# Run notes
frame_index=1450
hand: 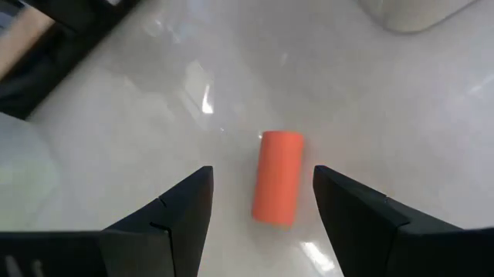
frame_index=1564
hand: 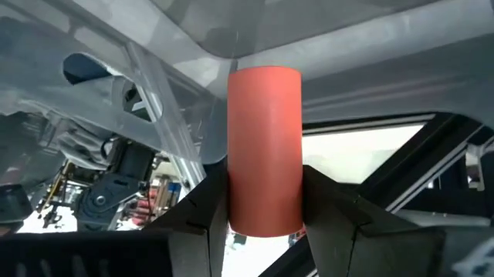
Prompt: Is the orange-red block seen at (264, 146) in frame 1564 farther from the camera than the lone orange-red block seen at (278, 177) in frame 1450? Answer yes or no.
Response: no

